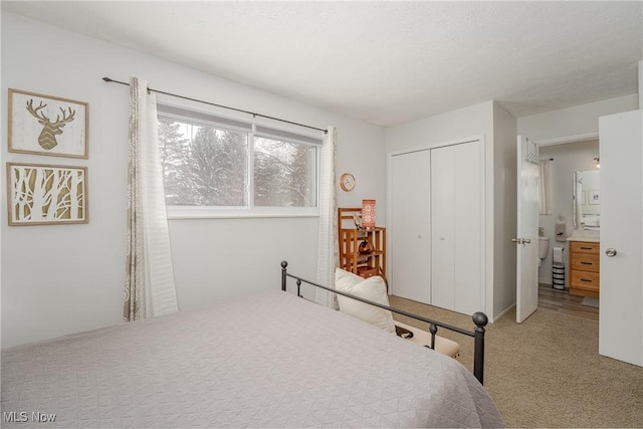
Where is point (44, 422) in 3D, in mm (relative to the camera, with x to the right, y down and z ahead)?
(-890, 669, 920)

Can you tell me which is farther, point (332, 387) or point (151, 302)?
point (151, 302)

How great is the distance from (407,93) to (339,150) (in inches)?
42.2

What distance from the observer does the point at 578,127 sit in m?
3.42

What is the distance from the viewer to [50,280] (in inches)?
74.8

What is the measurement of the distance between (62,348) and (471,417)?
73.7 inches

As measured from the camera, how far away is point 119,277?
2160 mm

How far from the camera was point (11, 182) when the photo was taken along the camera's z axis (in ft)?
5.82

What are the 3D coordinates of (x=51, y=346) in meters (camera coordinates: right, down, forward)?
(-1.33, 0.65, 1.41)

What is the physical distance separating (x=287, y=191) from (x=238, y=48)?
1.54 m

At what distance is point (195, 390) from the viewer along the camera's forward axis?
109 centimetres

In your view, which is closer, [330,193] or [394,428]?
[394,428]

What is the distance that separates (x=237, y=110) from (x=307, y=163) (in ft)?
3.52

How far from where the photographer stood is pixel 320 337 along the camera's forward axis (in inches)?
59.8

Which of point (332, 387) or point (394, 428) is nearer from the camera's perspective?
point (394, 428)

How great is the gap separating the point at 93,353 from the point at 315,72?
2.54m

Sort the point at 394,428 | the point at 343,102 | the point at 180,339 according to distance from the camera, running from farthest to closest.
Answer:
the point at 343,102 > the point at 180,339 > the point at 394,428

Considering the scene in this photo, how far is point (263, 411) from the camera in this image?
972 millimetres

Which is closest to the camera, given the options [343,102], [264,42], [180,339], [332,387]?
[332,387]

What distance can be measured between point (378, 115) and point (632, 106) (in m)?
2.69

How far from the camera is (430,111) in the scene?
12.0 feet

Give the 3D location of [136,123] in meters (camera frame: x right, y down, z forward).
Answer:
(-1.40, -0.69, 2.16)

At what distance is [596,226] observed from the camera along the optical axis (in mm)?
4520
